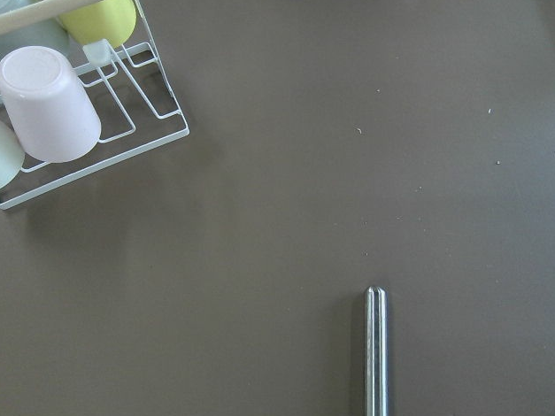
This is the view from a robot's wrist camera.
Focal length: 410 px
- far object the spot at pixel [165, 134] vs the spot at pixel [81, 35]: spot at pixel [165, 134]
- the spot at pixel [213, 396] z-depth (millimeters): 422
- dist the spot at pixel [81, 35] to the spot at pixel [472, 389] (millimeters): 549
- the spot at pixel [365, 341] depth from viewpoint (millimeters): 446
